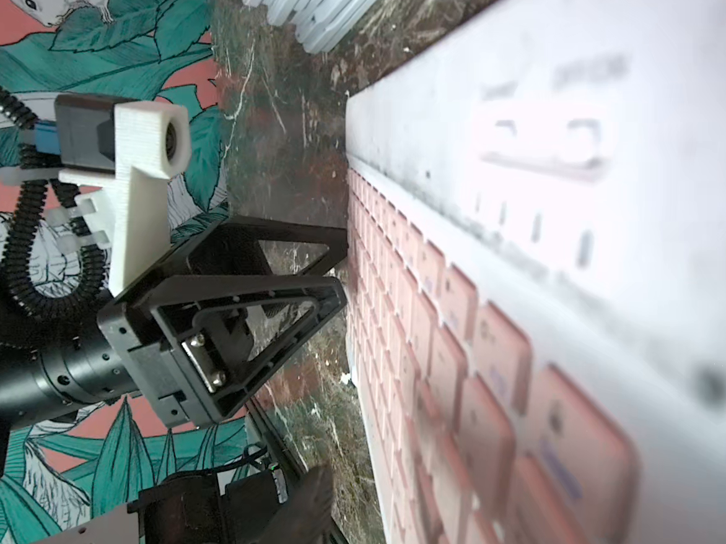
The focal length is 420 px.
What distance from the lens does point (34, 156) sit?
0.666ft

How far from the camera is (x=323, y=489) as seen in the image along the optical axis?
8.7cm

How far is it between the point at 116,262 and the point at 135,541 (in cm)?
34.1

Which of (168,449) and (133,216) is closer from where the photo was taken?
(133,216)

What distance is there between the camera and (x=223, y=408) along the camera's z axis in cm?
21.0

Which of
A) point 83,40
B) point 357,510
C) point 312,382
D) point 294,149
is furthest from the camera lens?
point 83,40

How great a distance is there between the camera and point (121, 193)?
7.76 inches

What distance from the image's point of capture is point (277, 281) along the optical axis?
20.3 centimetres

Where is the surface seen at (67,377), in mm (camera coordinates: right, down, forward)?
(-143, 48, 228)

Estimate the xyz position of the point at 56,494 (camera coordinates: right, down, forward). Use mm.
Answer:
(-442, 300, 689)

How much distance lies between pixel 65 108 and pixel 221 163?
1.885ft

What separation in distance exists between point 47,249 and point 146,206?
22.49 inches

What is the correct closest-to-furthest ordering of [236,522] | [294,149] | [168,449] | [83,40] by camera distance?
[294,149]
[236,522]
[83,40]
[168,449]

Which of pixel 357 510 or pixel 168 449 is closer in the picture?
pixel 357 510

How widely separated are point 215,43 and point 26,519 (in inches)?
27.50

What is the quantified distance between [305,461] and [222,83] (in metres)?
0.490

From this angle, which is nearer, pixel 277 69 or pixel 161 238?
pixel 161 238

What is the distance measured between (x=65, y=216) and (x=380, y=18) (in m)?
0.173

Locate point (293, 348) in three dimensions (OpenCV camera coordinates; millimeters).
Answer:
(-33, 35, 215)

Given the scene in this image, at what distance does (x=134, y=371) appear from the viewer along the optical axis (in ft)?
0.668

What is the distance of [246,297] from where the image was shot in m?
0.200

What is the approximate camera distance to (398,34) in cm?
19.1

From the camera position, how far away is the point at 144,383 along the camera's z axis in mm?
206
